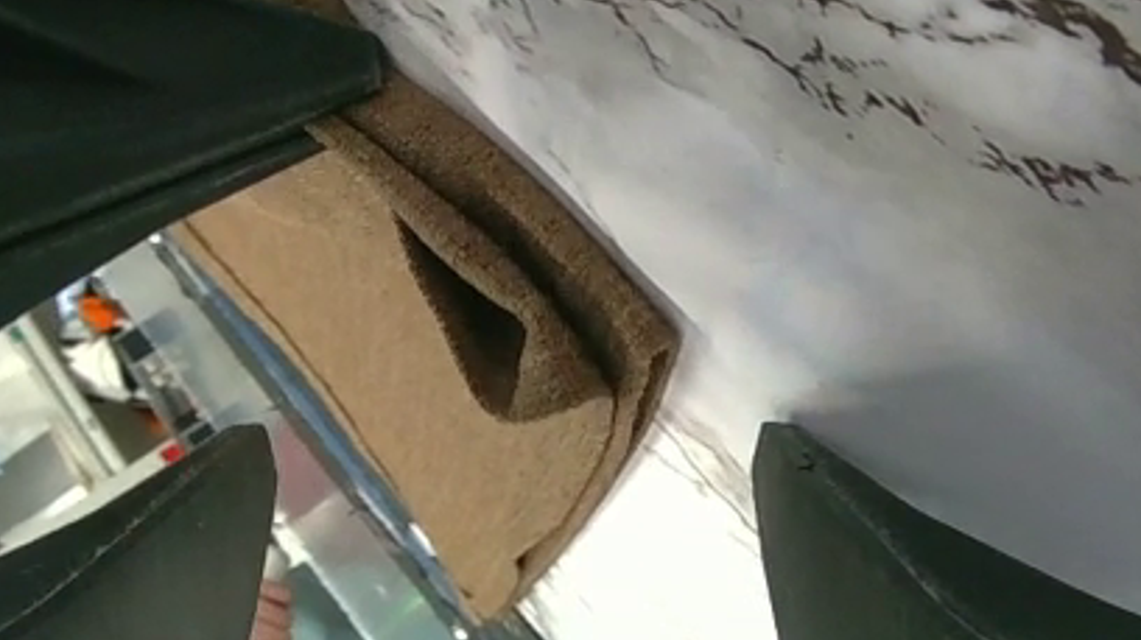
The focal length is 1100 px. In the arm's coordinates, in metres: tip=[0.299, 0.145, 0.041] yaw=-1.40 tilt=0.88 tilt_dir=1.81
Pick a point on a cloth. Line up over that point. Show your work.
Cloth: at (488, 356)
Going straight down, the gripper lands at: (640, 356)
Error right in the image ~ -0.026 m
Error up in the image ~ -0.020 m
Image right, in the arm's axes = (cos(yaw), sin(yaw)) = (cos(-1.40), sin(-1.40)) = (0.170, -0.985)
Image up, in the arm's axes = (-sin(yaw), cos(yaw)) = (0.985, 0.170)
Move = error right * image right + error up * image up = -0.026 * (0.170, -0.985) + (-0.020) * (0.985, 0.170) = (-0.024, 0.022) m
New position = tip + move = (0.299, 0.145) + (-0.024, 0.022) = (0.275, 0.167) m
Distance to move = sqrt((-0.024)**2 + 0.022**2) = 0.033 m
Lined up before the move (within 0.02 m)? 0.033 >= 0.02, so no
